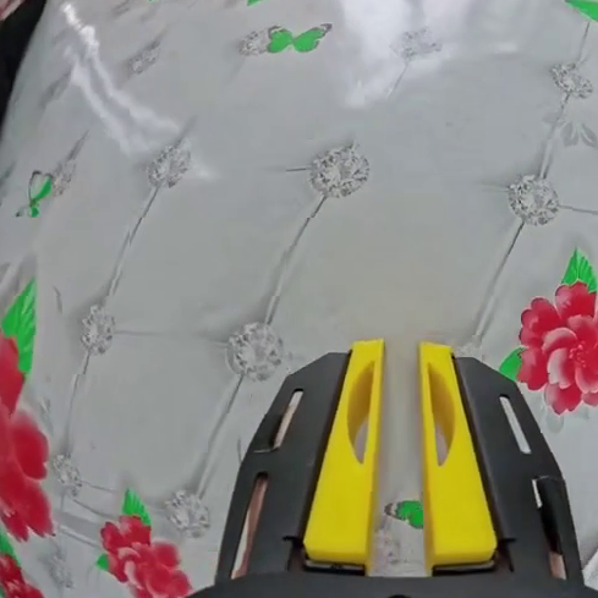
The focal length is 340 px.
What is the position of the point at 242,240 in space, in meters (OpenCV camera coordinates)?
(-0.029, -0.030, 0.180)

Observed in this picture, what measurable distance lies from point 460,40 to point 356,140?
10.0 centimetres

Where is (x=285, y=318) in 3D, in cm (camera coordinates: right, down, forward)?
(-0.7, 0.9, 16.7)

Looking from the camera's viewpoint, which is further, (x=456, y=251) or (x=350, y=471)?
(x=456, y=251)

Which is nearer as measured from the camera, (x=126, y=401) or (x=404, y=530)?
(x=404, y=530)

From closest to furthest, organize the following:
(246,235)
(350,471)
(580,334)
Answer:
(350,471), (580,334), (246,235)

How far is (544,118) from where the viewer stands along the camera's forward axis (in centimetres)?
14.7

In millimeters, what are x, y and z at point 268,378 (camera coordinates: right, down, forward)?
(-15, 37, 165)

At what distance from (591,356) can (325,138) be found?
0.178 meters

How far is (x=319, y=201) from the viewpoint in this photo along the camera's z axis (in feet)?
0.564

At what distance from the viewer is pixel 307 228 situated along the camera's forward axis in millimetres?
171

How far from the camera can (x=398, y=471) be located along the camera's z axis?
0.140 metres

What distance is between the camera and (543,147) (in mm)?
145

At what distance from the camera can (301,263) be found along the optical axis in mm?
169

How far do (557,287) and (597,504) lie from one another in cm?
11.9

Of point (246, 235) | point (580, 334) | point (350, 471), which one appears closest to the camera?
point (350, 471)

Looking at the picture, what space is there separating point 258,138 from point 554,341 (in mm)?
189

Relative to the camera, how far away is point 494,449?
0.218 feet

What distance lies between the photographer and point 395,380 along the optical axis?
146 mm

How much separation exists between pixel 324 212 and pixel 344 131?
0.048 m

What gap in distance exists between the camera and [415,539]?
5.17 inches

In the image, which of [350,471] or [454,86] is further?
[454,86]

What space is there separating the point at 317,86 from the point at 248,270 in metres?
0.113
